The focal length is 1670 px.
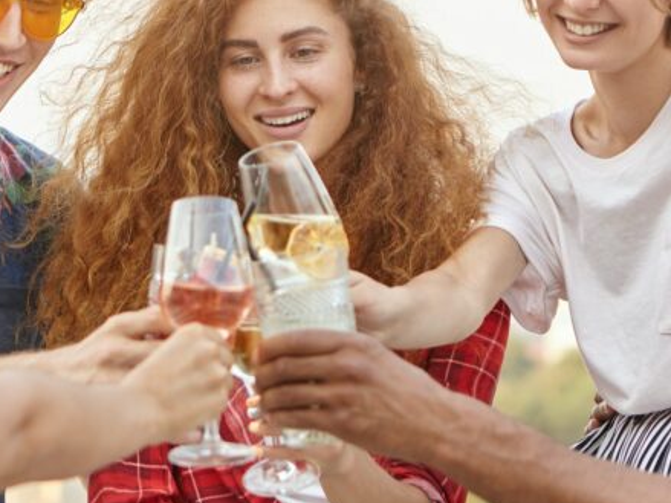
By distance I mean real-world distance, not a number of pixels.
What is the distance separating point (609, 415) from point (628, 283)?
0.29 m

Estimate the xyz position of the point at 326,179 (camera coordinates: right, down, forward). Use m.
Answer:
(-0.02, -0.16, 3.82)

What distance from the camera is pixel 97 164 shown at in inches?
156

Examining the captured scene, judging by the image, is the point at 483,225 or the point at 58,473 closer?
the point at 58,473

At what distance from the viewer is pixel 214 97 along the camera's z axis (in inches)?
151

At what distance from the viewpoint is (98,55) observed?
4.17 m

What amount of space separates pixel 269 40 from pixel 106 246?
0.59 meters

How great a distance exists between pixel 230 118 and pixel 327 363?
1417 millimetres

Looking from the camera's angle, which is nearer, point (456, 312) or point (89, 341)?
point (89, 341)

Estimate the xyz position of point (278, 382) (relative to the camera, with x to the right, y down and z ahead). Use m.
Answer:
(-0.09, 0.20, 2.53)

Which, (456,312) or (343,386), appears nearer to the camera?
(343,386)

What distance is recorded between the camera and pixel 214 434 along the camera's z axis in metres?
2.62

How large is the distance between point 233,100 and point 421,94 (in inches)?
17.8

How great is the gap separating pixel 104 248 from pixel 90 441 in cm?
169

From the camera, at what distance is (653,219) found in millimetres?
3482

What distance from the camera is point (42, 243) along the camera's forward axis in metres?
3.91

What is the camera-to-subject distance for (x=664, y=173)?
346 centimetres

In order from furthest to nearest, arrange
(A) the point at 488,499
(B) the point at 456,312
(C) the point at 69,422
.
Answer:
(B) the point at 456,312
(A) the point at 488,499
(C) the point at 69,422

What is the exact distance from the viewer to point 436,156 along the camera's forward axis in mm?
3803

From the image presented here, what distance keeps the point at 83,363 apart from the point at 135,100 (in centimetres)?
134

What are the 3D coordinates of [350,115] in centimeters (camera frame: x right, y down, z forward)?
(3, -31, 385)

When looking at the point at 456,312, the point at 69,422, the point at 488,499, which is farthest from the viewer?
the point at 456,312

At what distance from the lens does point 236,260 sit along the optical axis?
98.9 inches
